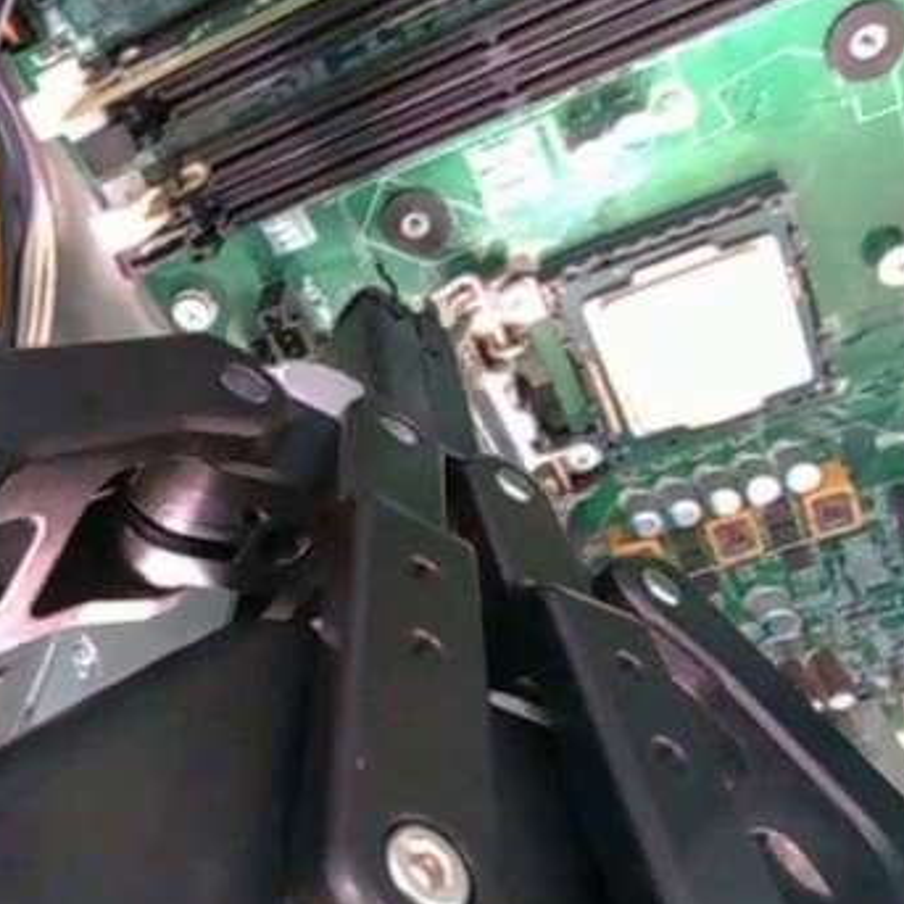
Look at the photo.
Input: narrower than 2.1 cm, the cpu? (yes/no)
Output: no
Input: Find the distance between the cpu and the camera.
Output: 18.2 cm
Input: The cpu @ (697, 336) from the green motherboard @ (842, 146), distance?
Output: 3.8 cm
